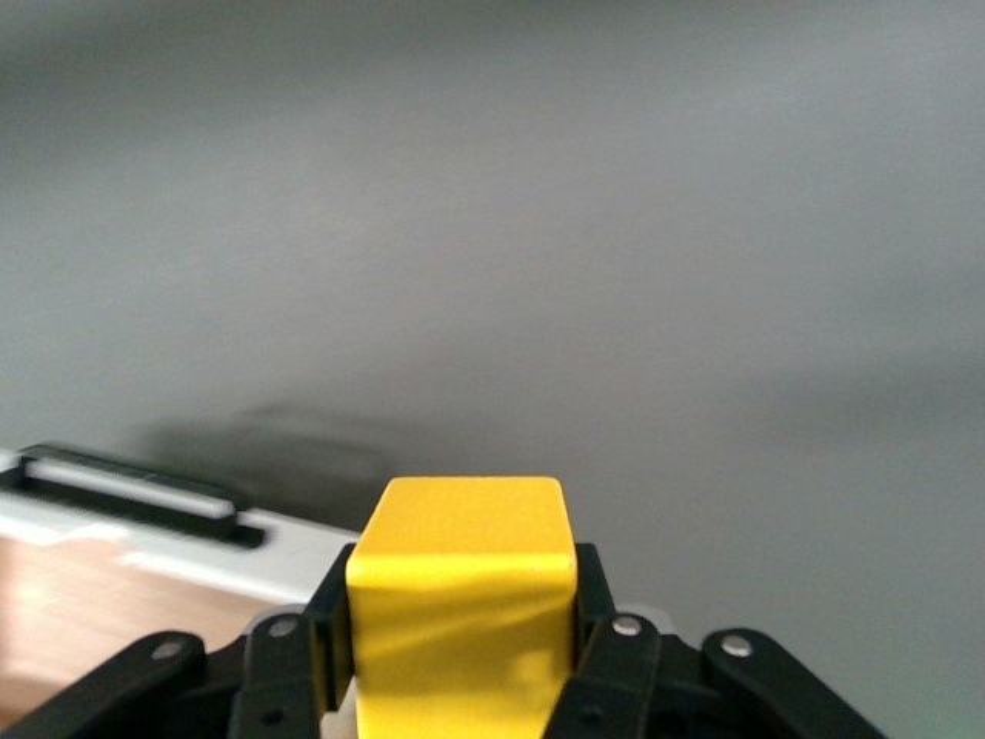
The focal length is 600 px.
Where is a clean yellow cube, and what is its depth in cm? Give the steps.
Location: (464, 568)
Opposite edges: (350, 608), (573, 608)
Span in pixels = 573 - 350 = 223 px
Actual span ≈ 4.8 cm
Depth = focal length · actual span / span in pixels = 600 · 4.8 / 223 = 12.9 cm
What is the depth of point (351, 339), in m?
0.495
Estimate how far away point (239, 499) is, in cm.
40.2
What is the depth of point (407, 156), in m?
0.456
